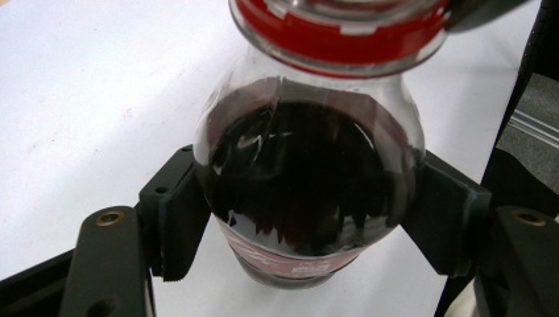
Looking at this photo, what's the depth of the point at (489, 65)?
Depth: 286 mm.
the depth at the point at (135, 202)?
About 213 mm.
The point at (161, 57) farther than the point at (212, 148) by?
The point at (161, 57) sits 203 mm further back.
